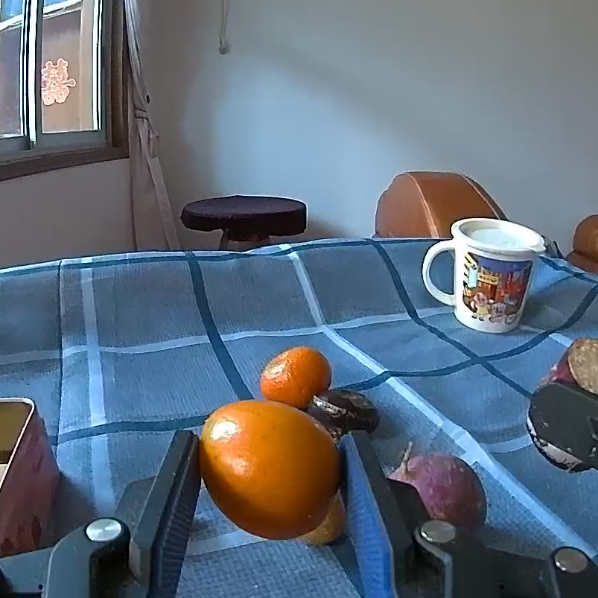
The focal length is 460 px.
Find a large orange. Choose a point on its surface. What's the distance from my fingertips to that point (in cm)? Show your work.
Where the fingertips would meet: at (264, 444), depth: about 13.1 cm
Large orange: at (267, 462), depth: about 10.3 cm
Ahead = object depth - fingertip depth = 10.3 - 13.1 = -2.8 cm
Right of the fingertips: about 0.1 cm
Down from the fingertips: about -0.3 cm
Straight-line distance = sqrt(ahead^2 + right^2 + down^2) = sqrt((-2.8)^2 + 0.1^2 + (-0.3)^2) = 2.8 cm
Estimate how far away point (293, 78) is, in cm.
227.7
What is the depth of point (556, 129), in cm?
206.4
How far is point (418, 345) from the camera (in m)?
0.40
